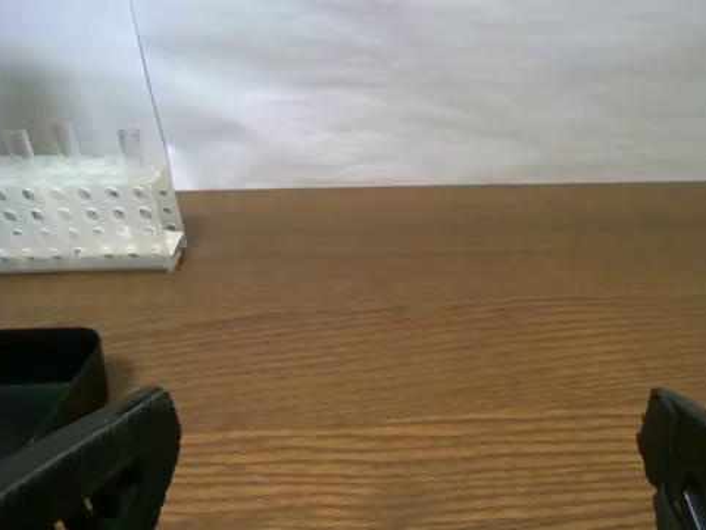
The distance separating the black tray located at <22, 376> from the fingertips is 34cm.
